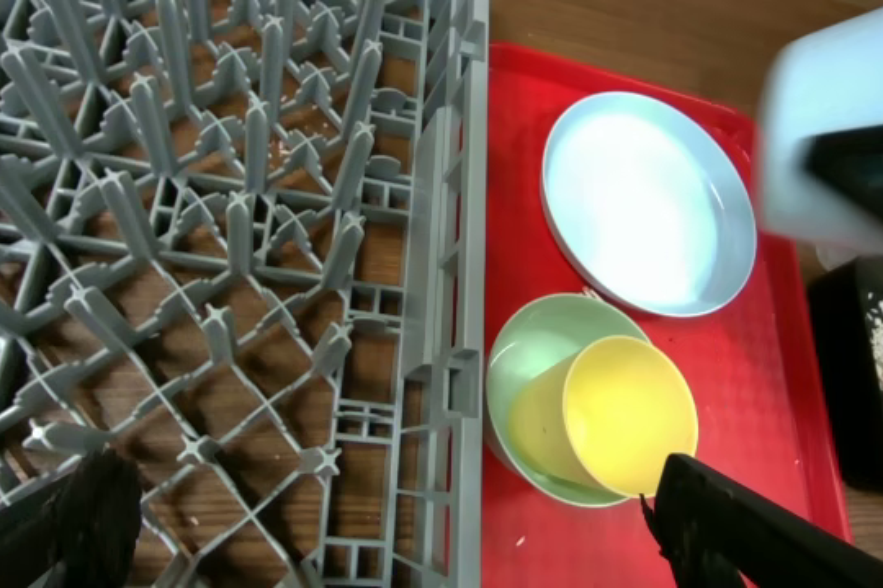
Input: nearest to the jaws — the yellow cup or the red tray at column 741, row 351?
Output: the yellow cup
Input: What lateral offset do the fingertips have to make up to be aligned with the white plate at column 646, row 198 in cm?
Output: 19.4 centimeters right
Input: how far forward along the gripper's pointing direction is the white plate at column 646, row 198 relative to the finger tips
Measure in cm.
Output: 33.3 centimeters
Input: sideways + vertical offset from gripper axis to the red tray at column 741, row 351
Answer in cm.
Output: 25.7 centimeters right, 13.9 centimeters down
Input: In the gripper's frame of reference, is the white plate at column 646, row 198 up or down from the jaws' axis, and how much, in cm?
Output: 4.1 centimeters down
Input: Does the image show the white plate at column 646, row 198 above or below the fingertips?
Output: above
